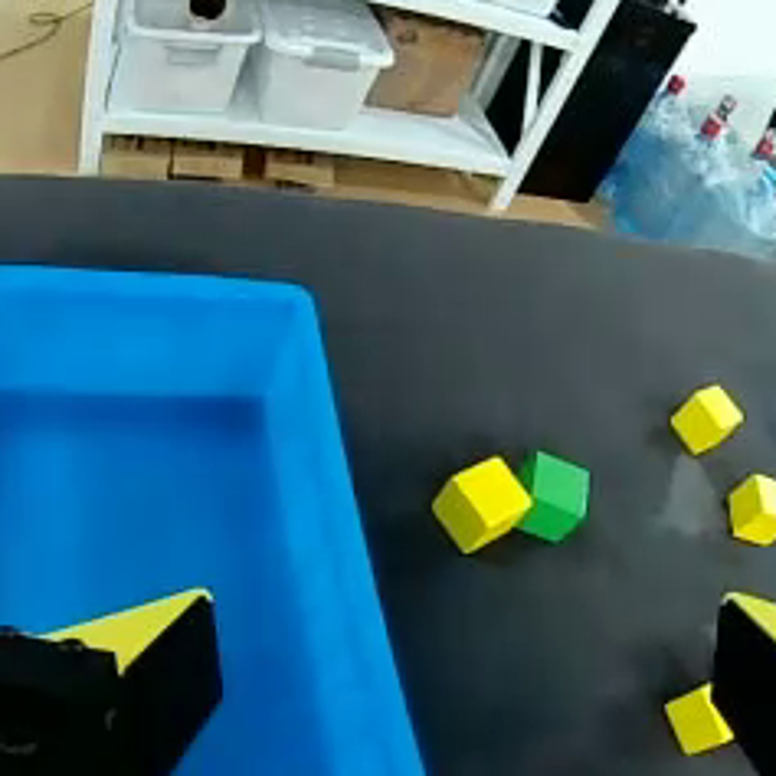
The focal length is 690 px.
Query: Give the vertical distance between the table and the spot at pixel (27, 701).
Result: 183mm
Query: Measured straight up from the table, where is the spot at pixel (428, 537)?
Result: 0mm
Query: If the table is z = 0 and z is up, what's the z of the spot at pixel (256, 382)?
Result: 16mm
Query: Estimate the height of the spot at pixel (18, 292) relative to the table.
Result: 63mm
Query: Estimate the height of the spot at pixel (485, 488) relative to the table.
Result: 28mm
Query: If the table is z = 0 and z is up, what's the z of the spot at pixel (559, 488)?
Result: 27mm
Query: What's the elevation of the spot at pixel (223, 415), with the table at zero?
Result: 0mm
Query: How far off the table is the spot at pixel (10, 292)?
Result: 63mm
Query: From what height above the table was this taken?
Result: 273mm
